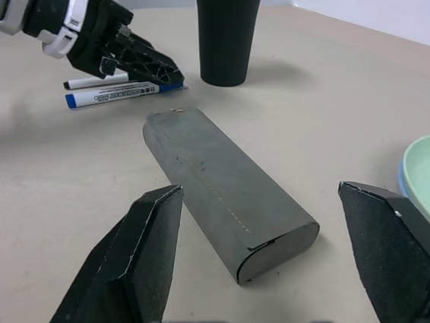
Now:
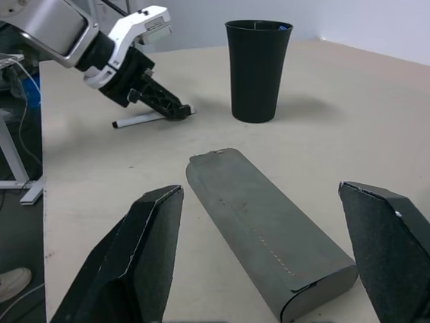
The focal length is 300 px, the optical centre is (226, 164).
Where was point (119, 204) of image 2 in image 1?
[69, 165]
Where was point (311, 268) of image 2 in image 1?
[270, 226]
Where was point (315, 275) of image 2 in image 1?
[273, 232]
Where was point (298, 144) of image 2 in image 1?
[265, 106]
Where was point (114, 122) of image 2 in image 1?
[66, 80]
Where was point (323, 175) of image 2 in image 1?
[288, 138]
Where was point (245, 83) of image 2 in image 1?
[210, 41]
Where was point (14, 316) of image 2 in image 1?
out of view
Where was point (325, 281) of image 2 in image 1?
[283, 239]
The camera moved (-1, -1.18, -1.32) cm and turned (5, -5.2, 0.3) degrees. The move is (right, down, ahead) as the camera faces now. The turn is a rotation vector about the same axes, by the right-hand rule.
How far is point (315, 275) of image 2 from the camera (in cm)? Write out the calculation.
Same point in image 1: (273, 232)
Lens distortion: small
With the camera's turn undone = (273, 232) rotated by (-5, 5.2, -0.3) degrees = (303, 261)
Parallax in y = 261 - 275 = -14 px
Pixels from centre = 261 - 164 = 97 px
Depth = (focal length * move down - pixels from centre * move ahead) / parallax = (300 * (-1.18) - 97 * (-1.32)) / (-14) = (-354 - (-128.04)) / (-14) = -225.96 / (-14) = 16.1 cm
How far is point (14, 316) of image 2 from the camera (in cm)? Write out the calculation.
Same point in image 1: out of view, so can't triangulate
Depth: about 89.3 cm
